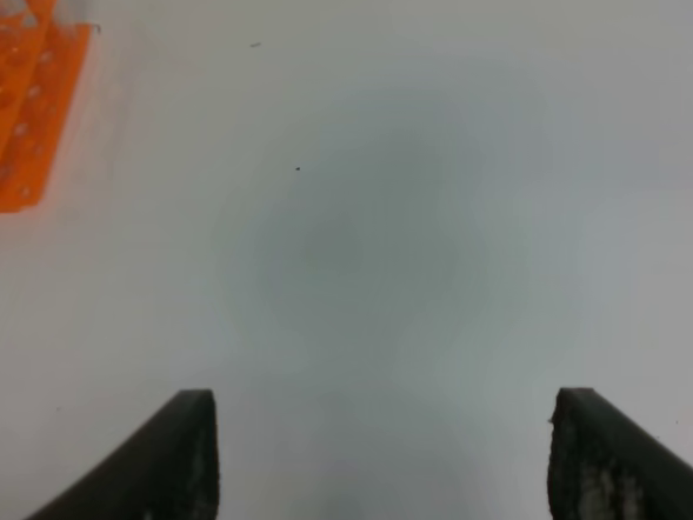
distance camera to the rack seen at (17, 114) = 42 centimetres.
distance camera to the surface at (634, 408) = 36 centimetres.
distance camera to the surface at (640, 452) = 9 centimetres.
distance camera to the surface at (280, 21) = 53 centimetres.
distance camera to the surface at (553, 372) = 37 centimetres.
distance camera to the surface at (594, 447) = 10 centimetres.
